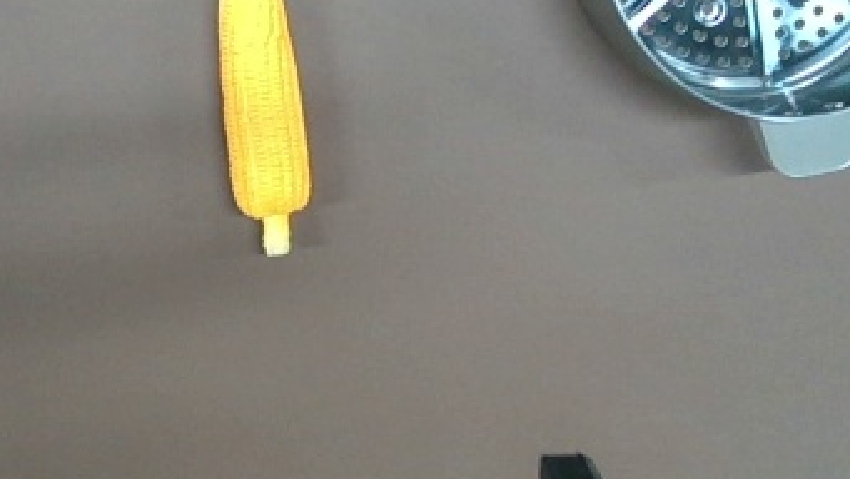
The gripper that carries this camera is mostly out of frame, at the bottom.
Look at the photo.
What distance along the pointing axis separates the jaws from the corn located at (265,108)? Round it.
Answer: Roughly 44 cm
